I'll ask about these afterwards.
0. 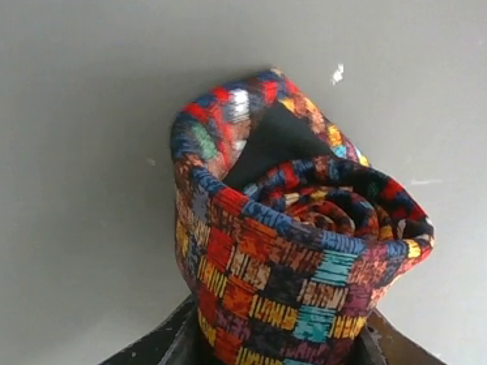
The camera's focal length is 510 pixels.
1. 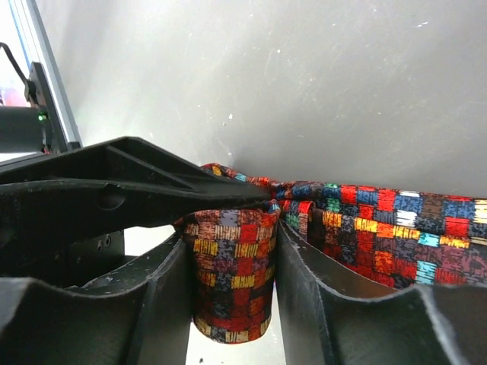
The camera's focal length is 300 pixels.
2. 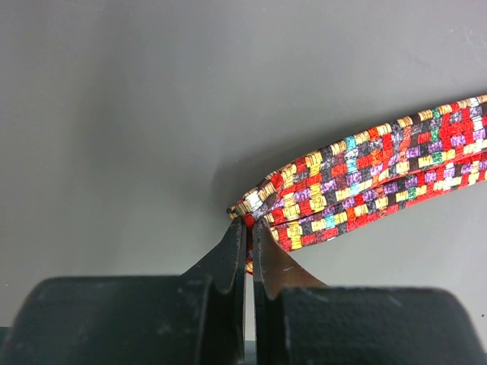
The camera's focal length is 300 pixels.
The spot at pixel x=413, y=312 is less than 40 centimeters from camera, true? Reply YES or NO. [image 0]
YES
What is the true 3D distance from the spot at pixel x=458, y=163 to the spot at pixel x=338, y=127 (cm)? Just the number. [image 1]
4.6
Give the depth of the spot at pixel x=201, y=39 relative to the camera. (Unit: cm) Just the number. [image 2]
12.4
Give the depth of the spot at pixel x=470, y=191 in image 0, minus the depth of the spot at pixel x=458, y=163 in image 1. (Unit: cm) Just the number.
14.2
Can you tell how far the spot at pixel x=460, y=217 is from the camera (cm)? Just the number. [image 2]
20.5
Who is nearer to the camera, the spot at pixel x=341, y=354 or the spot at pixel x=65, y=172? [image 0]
spot at pixel x=341, y=354
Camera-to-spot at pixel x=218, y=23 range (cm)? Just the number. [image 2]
12.4
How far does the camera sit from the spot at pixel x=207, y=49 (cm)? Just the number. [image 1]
17.9
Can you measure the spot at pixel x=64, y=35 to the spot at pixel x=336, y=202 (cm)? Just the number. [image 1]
39.7
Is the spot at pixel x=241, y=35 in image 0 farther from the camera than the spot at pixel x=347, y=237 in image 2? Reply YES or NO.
NO
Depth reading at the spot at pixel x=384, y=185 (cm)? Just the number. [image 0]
13.5
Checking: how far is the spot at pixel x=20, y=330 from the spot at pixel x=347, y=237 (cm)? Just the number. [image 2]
17.2
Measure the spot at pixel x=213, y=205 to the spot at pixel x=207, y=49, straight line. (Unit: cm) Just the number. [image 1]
10.6
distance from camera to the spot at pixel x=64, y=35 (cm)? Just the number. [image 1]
35.9
